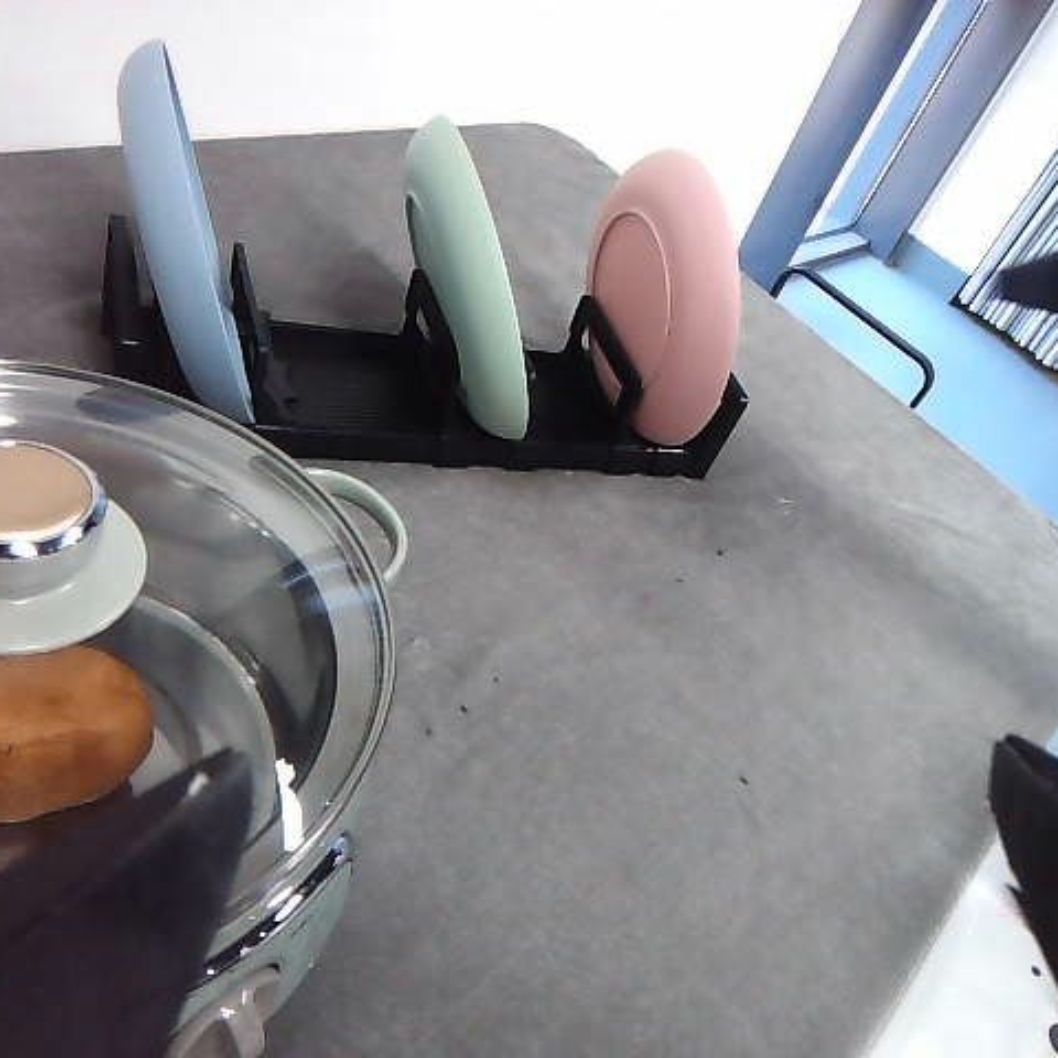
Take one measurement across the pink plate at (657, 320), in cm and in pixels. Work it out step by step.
Real span ≈ 19.4 cm
Edges: (656, 153), (674, 443)
Span in the image = sqrt((674 - 656)^2 + (443 - 153)^2) = 291 px
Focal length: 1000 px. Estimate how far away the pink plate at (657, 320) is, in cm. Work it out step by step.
Depth = focal length * real span / span in the image = 1000 * 19.4 / 291 = 66.7 cm
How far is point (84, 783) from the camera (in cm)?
35.5
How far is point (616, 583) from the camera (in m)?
0.65
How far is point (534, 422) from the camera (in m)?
0.72
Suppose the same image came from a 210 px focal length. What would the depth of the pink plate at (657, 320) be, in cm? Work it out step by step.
Depth = focal length * real span / span in the image = 210 * 19.4 / 291 = 14.0 cm
